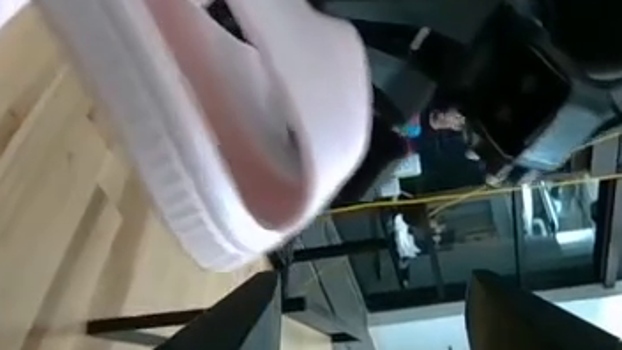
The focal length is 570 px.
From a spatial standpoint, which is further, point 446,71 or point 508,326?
point 446,71

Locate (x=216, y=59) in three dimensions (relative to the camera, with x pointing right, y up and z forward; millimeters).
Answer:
(-31, 38, 191)

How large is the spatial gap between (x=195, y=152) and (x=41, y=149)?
0.343 meters

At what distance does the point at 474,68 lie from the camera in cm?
26.2

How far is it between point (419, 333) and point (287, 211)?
5.552m

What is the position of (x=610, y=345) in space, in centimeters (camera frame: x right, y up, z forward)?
(3.8, -2.2, 7.1)

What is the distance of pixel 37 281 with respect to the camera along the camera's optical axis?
41.0cm

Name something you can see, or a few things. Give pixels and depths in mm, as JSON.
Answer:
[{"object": "held slide", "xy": [230, 108], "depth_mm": 192}]

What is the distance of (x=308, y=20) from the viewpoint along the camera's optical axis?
20.4 centimetres

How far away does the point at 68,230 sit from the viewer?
0.453 metres

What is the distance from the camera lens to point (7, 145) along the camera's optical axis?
407 millimetres

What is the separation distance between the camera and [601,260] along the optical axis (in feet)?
15.280

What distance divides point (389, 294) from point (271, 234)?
18.164ft

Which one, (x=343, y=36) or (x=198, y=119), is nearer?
(x=198, y=119)

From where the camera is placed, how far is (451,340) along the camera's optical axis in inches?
210.07

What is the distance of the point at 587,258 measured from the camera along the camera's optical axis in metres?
4.716

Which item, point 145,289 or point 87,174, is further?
point 145,289

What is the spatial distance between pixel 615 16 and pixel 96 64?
25.3 cm
